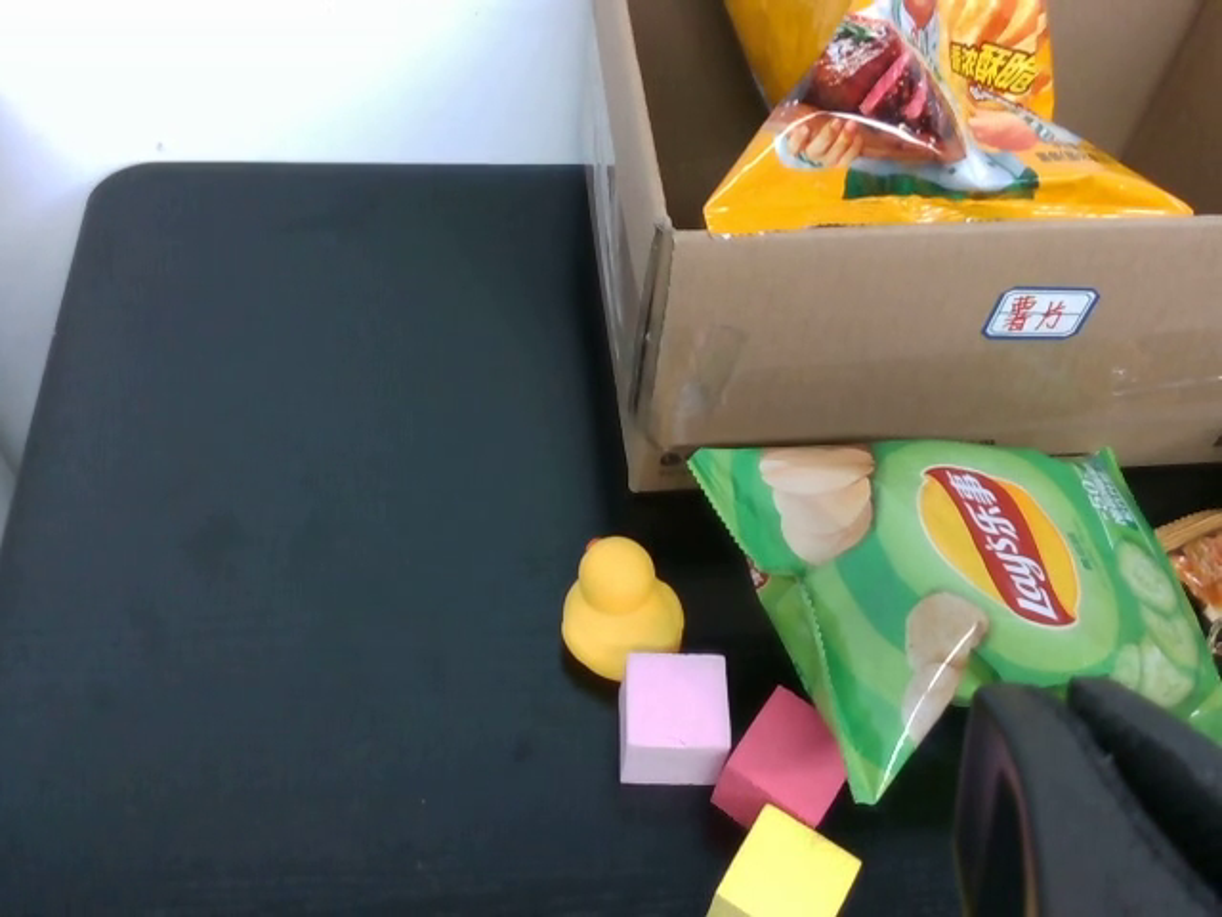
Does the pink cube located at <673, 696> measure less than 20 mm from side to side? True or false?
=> False
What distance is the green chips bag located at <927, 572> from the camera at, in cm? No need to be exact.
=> 38
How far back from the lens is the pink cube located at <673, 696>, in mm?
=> 410
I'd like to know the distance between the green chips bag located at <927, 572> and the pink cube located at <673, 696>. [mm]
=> 99
